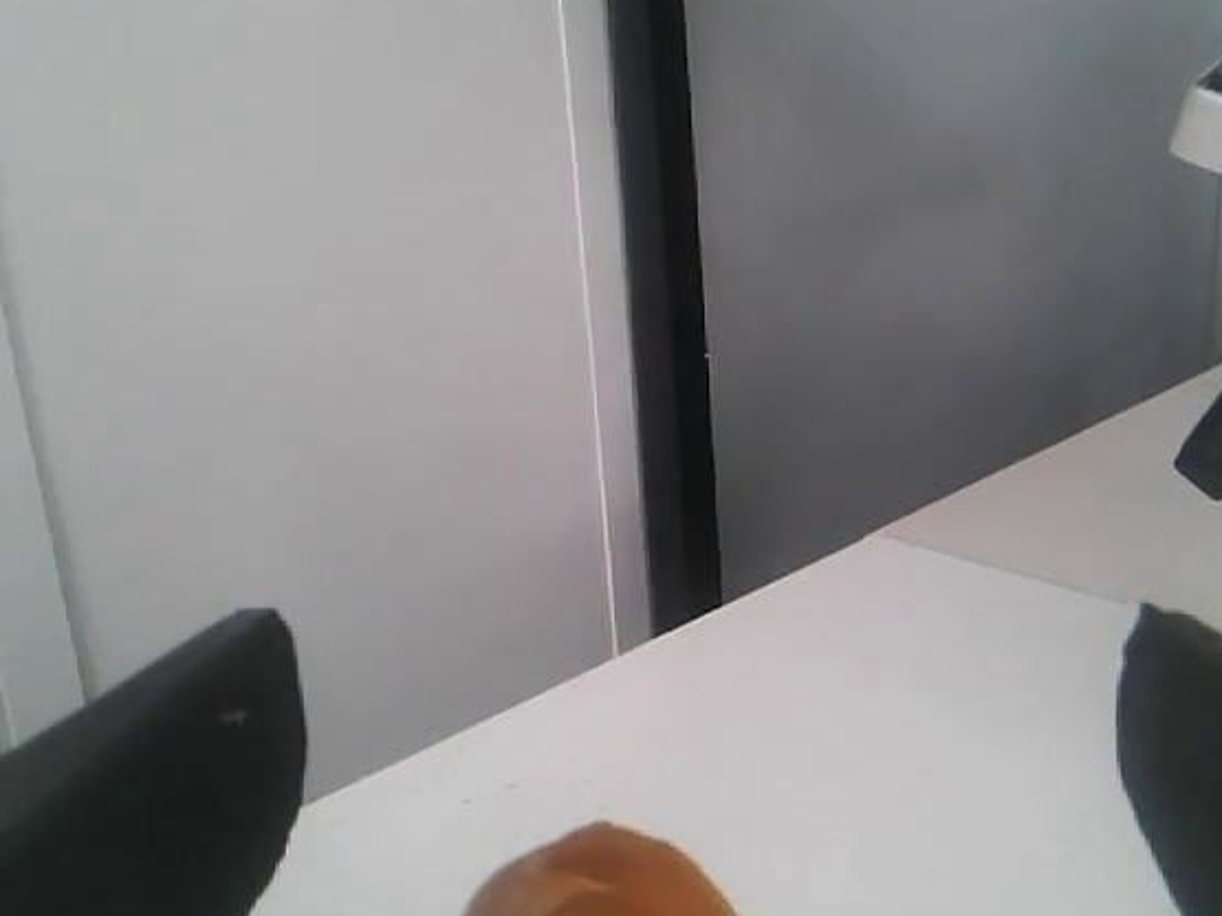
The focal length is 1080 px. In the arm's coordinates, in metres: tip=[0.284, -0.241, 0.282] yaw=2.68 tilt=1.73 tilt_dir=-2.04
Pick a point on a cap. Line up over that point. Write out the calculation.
Cap: at (606, 914)
Spot straight below the gripper: below the image
Gap right in the image ≈ -0.013 m
Gap up in the image ≈ -0.007 m (measured parallel to the ground, though from here the point appears above the landing spot)
Image right, in the arm's axes = (cos(yaw), sin(yaw)) = (cos(2.68), sin(2.68)) = (-0.895, 0.445)
Image up, in the arm's axes = (-sin(yaw), cos(yaw)) = (-0.445, -0.895)
Move = gap right × image right + gap up × image up = -0.013 × (-0.895, 0.445) + (-0.007) × (-0.445, -0.895) = (0.015, 0.000) m
New position = tip + move = (0.284, -0.241) + (0.015, 0.000) = (0.299, -0.241) m
Length of the move = √(0.015² + 0.000²) = 0.015 m
Lined up to begin with (within 0.02 m)? 0.015 < 0.02, so yes
